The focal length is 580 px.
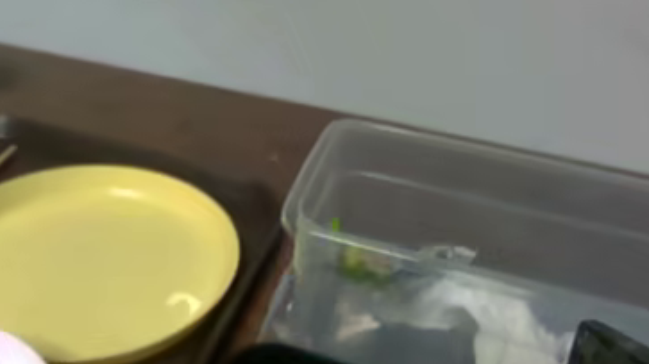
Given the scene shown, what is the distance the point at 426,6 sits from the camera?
56.6 cm

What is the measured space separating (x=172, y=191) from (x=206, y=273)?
83mm

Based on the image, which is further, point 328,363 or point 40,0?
point 40,0

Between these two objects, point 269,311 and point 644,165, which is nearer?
point 269,311

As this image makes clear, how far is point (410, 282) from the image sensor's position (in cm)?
25.1

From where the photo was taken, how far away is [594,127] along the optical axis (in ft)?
1.930

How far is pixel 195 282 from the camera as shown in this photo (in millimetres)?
354

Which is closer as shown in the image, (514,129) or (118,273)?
(118,273)

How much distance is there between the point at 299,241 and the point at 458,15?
38.6cm

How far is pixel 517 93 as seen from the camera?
58.8 centimetres

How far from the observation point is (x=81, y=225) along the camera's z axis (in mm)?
383

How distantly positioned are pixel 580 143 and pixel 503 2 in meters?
0.162

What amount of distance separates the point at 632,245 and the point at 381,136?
0.525 feet

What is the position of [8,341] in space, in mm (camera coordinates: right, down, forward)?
(-137, 69, 240)

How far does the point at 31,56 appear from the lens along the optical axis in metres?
0.649

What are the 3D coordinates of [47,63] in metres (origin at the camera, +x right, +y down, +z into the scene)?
(-0.321, -0.138, 0.640)

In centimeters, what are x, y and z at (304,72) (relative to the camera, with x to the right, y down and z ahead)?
(-2.2, -11.8, 61.9)

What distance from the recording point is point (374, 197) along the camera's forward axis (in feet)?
1.201

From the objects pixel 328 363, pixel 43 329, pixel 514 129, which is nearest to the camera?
pixel 328 363

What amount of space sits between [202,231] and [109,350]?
0.367 feet

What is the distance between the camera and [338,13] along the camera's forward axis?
0.583 m

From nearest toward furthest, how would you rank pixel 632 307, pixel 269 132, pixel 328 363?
pixel 328 363, pixel 632 307, pixel 269 132

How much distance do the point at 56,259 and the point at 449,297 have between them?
0.243 m
